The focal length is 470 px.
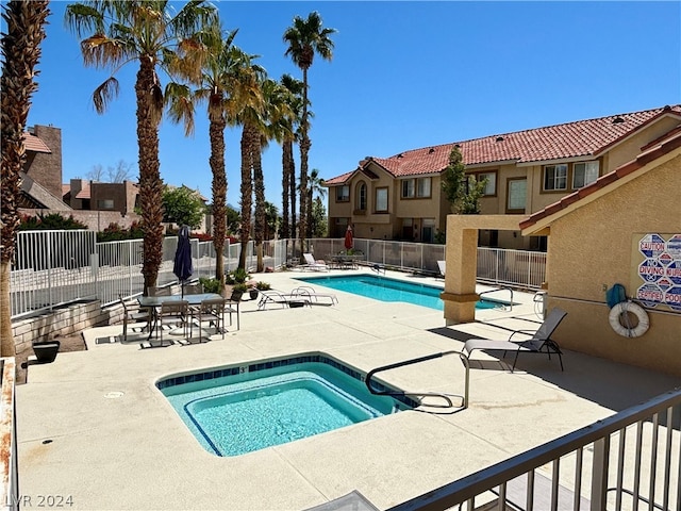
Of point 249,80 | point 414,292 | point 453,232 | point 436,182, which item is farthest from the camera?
point 436,182

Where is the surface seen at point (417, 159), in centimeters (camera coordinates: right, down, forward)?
(624, -779, 3791)

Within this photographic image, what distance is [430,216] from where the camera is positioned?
110 feet

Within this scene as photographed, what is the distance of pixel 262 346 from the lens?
11.1 metres

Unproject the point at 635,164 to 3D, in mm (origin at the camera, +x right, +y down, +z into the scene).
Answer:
(5751, -1772, 9125)

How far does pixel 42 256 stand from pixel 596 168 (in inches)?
973

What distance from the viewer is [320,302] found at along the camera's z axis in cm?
1762

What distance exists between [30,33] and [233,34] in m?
12.6

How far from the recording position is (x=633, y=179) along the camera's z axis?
938 centimetres

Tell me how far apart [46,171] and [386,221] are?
2815cm

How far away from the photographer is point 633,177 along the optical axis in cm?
928

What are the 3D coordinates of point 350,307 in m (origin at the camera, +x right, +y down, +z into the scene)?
(0.37, 1.86, 16.92)

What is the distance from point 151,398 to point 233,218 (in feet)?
206

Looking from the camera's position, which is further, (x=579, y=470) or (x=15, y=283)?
(x=15, y=283)

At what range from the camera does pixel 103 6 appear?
44.2 ft

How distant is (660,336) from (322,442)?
713 centimetres

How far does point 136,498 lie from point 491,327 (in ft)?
34.6

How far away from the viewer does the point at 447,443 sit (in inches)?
244

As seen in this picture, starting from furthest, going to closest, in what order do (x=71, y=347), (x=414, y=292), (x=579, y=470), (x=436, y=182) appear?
(x=436, y=182) > (x=414, y=292) > (x=71, y=347) > (x=579, y=470)

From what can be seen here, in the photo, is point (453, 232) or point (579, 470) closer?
point (579, 470)

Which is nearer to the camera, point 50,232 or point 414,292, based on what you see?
point 50,232

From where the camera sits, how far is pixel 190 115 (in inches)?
703

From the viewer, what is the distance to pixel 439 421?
6.93 metres
